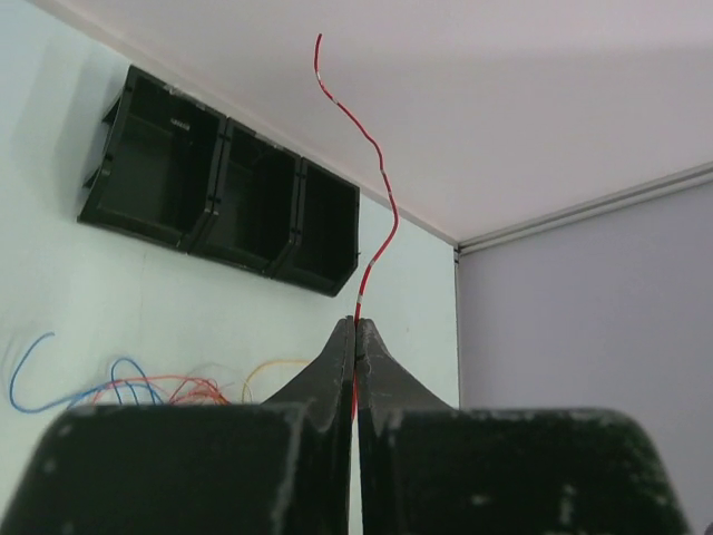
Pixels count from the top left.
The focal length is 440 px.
Subtracting the depth of the spot at column 410, row 371 from that of the spot at column 455, row 305 gives 17 cm.
The camera is separated from the spot at column 380, row 358 by 10 cm.
The picture puts the spot at column 62, row 110 at a depth of 49 cm.
Looking through the camera, the spot at column 320, row 148 is about 78 cm away.
